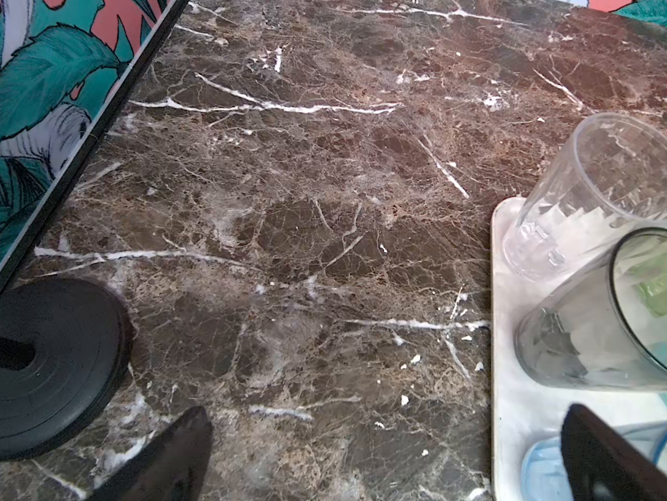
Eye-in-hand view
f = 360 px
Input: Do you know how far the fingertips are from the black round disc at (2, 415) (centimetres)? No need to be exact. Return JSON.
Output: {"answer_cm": 29}
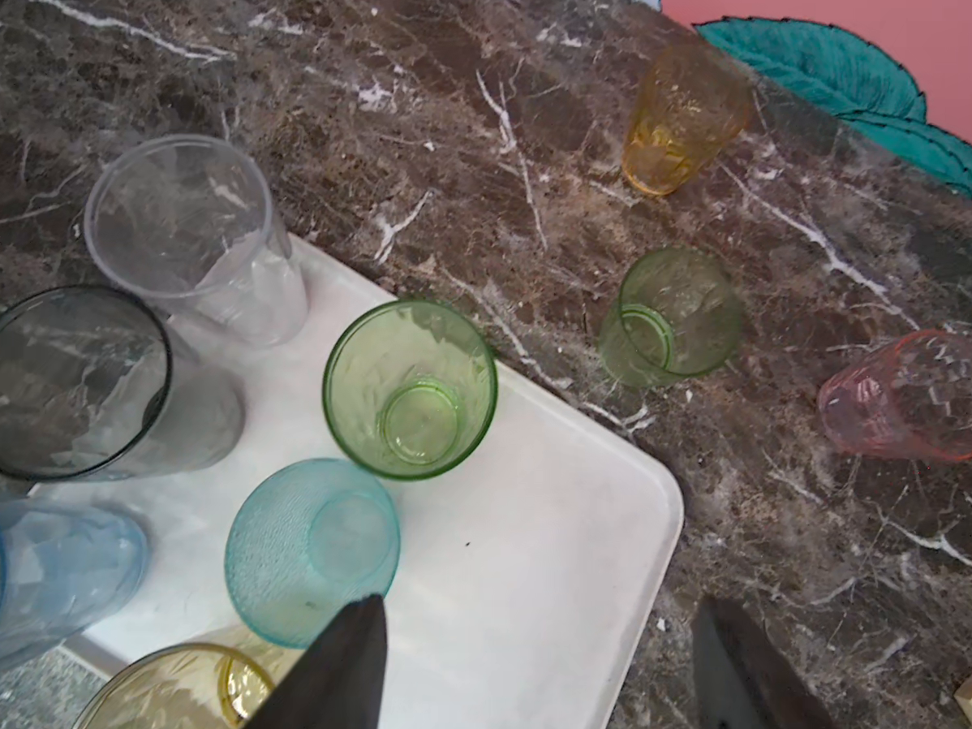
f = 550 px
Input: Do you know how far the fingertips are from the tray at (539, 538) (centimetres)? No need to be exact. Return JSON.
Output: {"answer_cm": 31}
